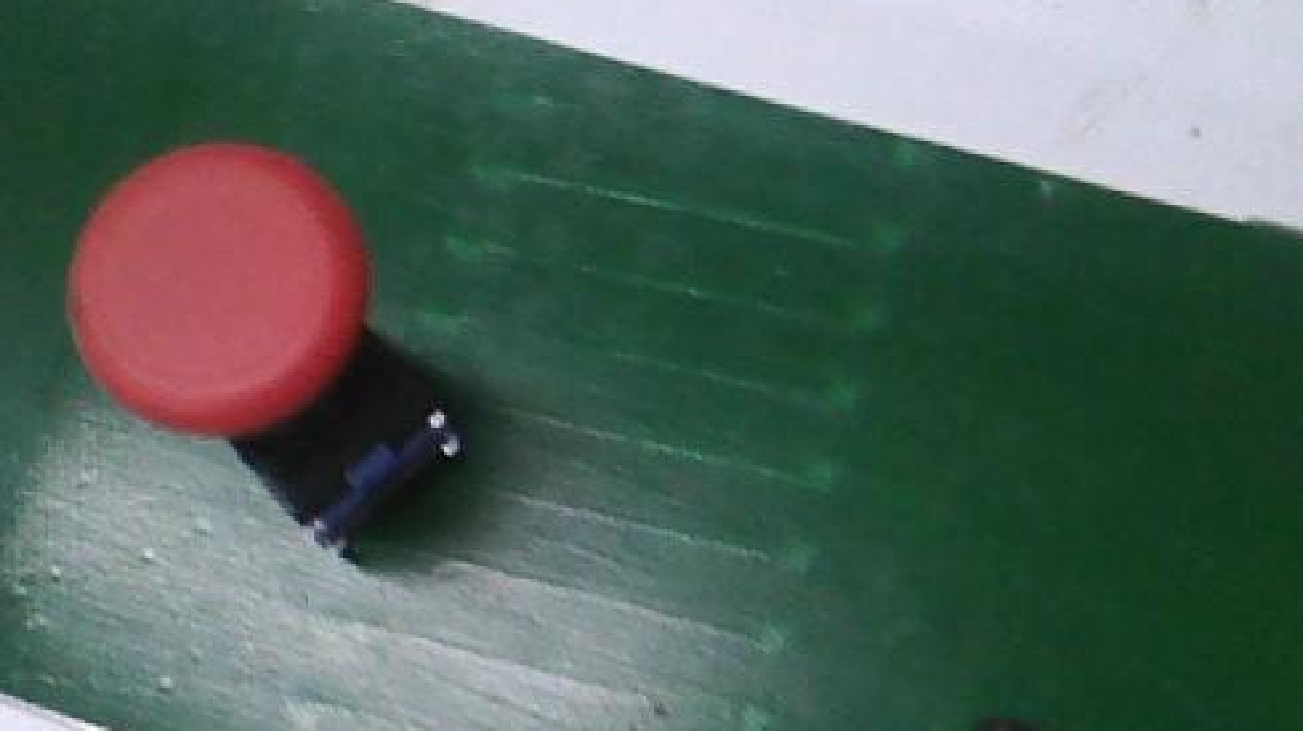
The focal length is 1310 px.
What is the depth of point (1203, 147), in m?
0.308
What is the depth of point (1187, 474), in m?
0.222
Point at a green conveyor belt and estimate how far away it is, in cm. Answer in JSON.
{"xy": [884, 439], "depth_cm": 22.7}
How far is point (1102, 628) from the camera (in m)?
0.218
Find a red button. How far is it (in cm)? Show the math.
Position in the image: (222, 280)
Edges: (113, 395), (324, 184)
Size in pixels = √((324 − 113)² + (395 − 184)²) = 298 px
Actual size ≈ 3.7 cm
Depth = focal length × actual size / size in pixels = 1310 × 3.7 / 298 = 16.3 cm
